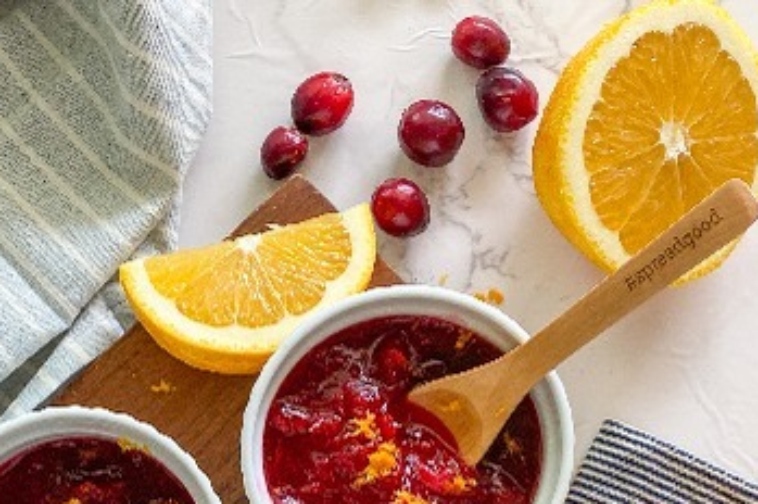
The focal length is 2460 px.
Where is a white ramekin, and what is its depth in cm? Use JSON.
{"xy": [411, 307], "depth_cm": 66.0}
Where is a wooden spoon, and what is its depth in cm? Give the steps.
Position in the image: (583, 322)
Edges: (444, 422), (752, 196)
Apparent size = sqrt((752 - 444)**2 + (422 - 196)**2) = 382 px
Real size ~ 9.9 cm
Depth = focal length * real size / apparent size = 2460 * 9.9 / 382 = 63.8 cm
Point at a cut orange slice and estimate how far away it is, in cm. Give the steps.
Position in the image: (250, 287)
Edges: (144, 324), (376, 244)
Apparent size = sqrt((376 - 144)**2 + (324 - 244)**2) = 245 px
Real size ~ 6.8 cm
Depth = focal length * real size / apparent size = 2460 * 6.8 / 245 = 68.3 cm
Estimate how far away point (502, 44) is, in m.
0.71
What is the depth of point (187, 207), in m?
0.72
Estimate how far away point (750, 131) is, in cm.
69.0
